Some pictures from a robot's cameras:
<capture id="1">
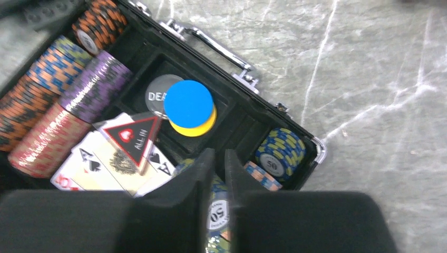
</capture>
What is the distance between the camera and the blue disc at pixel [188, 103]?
235 mm.
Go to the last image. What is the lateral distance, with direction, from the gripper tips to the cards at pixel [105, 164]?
Left 113 mm.
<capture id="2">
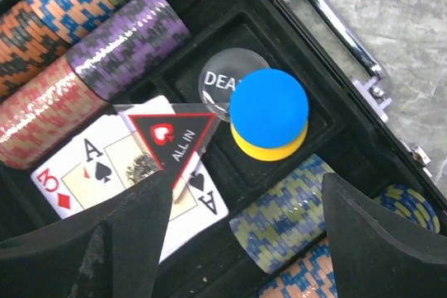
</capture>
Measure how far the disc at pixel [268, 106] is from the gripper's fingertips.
84 mm.
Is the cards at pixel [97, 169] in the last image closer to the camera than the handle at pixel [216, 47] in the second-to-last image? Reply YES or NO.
YES.
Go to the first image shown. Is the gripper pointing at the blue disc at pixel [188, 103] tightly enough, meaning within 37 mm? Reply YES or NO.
NO.
